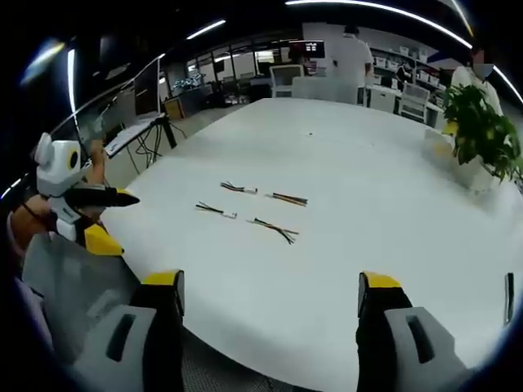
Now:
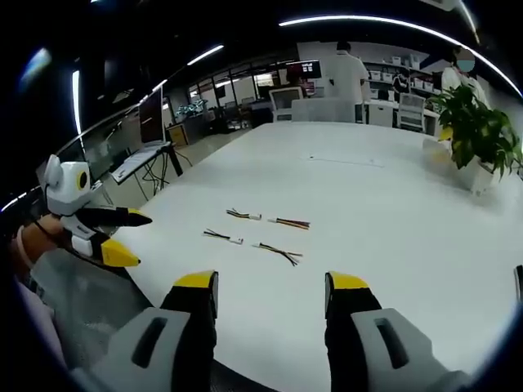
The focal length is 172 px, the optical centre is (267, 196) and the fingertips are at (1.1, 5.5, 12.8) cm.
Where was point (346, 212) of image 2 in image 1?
[344, 192]
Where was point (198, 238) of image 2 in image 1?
[191, 212]
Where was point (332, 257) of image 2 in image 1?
[329, 237]
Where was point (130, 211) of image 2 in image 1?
[118, 191]
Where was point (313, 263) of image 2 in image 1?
[310, 242]
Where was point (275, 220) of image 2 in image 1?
[272, 194]
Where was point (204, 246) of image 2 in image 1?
[196, 220]
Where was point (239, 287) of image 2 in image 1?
[232, 264]
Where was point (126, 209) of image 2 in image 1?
[114, 189]
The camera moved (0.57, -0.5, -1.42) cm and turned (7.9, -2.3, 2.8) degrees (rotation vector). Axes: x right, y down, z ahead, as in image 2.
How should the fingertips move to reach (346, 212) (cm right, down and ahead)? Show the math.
Match in image 1: (344, 192)
Lens distortion: small
Corrected for the turn = (344, 192) rotated by (-7.9, 2.3, -2.8) degrees = (353, 212)
Disparity in x = 353 - 346 = 7 px, too small to triangulate
Estimated depth ≈ 32.8 cm
Right of the camera ≈ 16.3 cm
Down from the camera ≈ 3.4 cm
Offset = (right, down, depth) - fingertips = (16.3, 3.4, 32.8) - (1.1, 5.5, 12.8) = (15.2, -2.1, 20.0) cm
Would closing now pinch that exact spot? no
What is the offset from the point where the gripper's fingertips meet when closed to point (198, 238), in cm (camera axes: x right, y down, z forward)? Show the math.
Match in image 1: (191, 212)
Lens distortion: small
Corrected for the turn = (191, 212) rotated by (-7.9, 2.3, -2.8) degrees = (199, 239)
Disparity in x = 199 - 198 = 1 px, too small to triangulate
Estimated depth ≈ 34.3 cm
Right of the camera ≈ -14.7 cm
Down from the camera ≈ 9.1 cm
Offset = (right, down, depth) - fingertips = (-14.7, 9.1, 34.3) - (1.1, 5.5, 12.8) = (-15.8, 3.6, 21.5) cm
Would closing now pinch that exact spot? no
